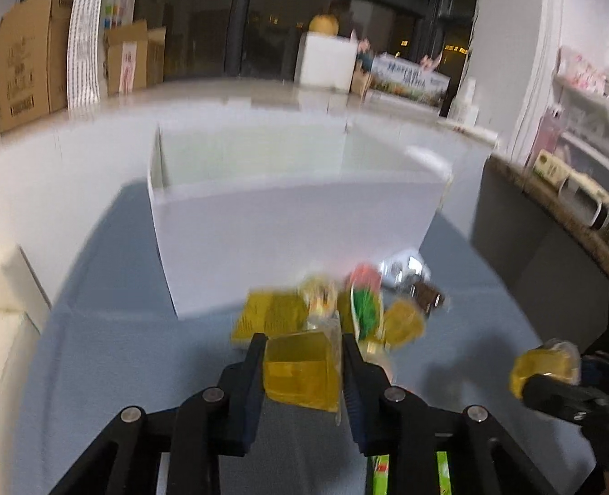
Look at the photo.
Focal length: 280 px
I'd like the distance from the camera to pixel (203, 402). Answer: It's roughly 72 millimeters from the lens.
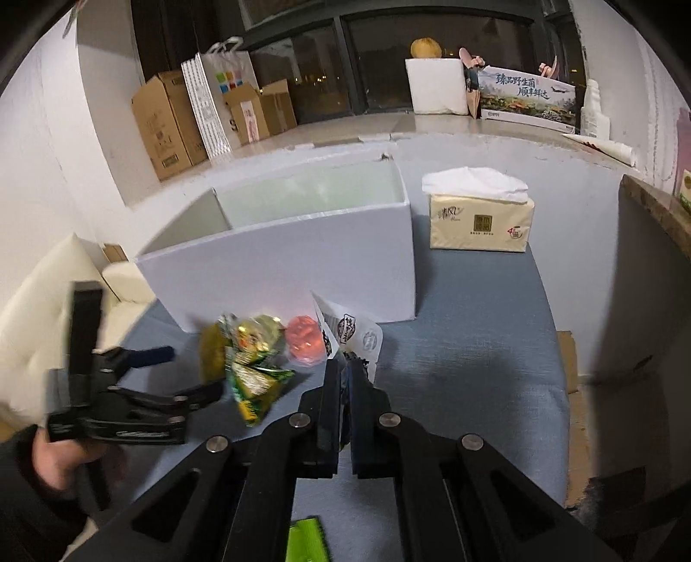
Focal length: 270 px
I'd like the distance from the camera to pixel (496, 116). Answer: It's roughly 479 millimeters from the lens.
